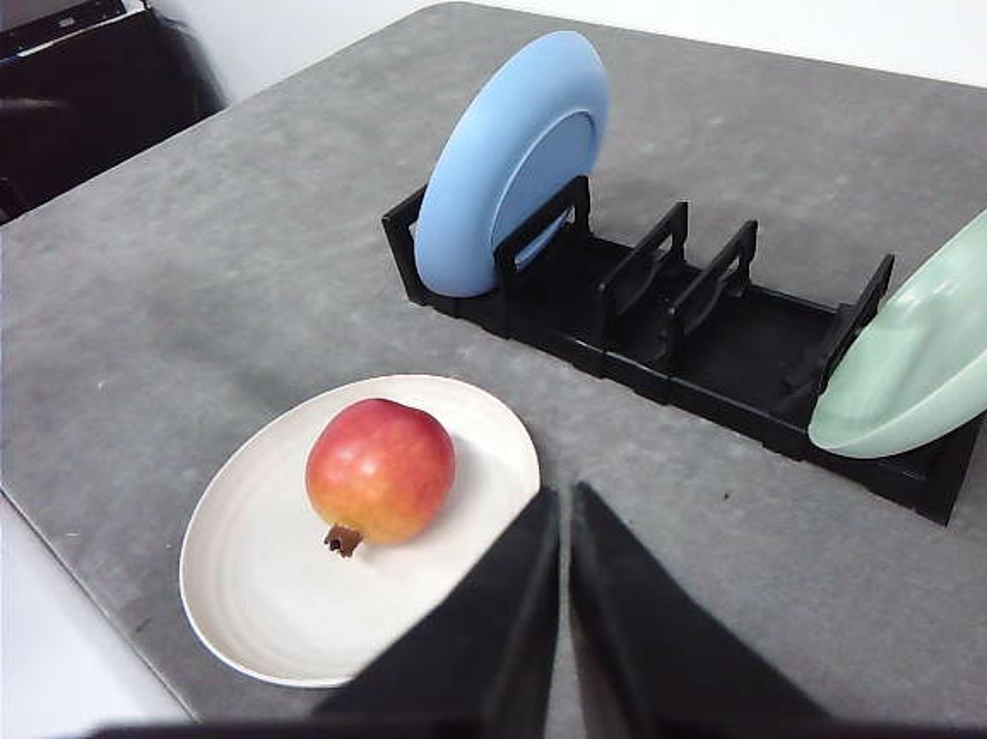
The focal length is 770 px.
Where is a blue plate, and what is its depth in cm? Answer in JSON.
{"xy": [531, 132], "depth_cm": 47.0}
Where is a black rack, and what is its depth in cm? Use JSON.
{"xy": [712, 344], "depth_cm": 51.9}
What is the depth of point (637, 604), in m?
0.09
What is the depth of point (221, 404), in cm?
54.8
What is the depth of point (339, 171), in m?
0.78
